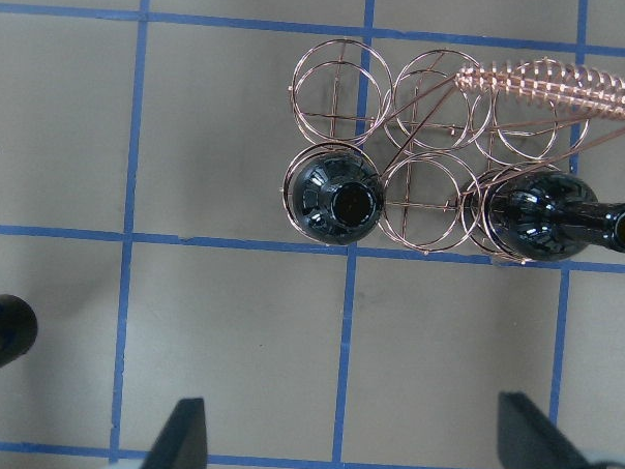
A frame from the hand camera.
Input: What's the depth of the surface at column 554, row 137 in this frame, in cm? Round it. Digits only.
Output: 52
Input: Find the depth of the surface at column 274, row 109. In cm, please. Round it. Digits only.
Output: 52
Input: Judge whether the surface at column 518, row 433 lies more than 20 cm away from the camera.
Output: Nope.
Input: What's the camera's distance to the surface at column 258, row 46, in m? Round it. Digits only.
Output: 0.51
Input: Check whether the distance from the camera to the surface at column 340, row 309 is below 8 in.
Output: Nope.
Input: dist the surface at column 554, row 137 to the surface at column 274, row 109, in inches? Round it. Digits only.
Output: 12
